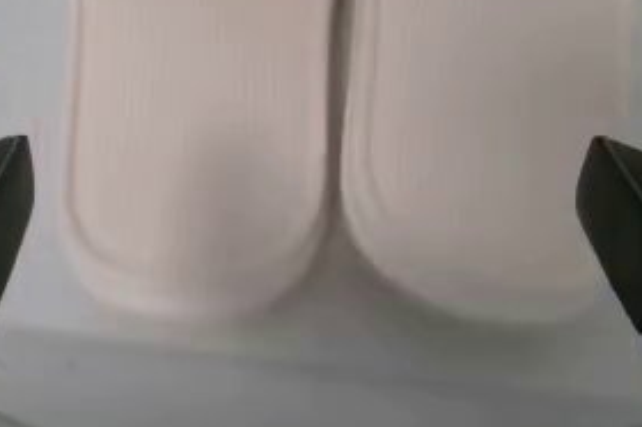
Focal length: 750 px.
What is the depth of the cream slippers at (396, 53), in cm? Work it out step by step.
Real size ~ 17.5 cm
Edge pixels: (74, 53), (624, 53)
Size in pixels = 624 - 74 = 550 px
Depth = focal length * real size / size in pixels = 750 * 17.5 / 550 = 23.9 cm
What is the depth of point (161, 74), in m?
0.234
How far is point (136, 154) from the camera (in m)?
0.224
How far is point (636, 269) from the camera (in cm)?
10.9
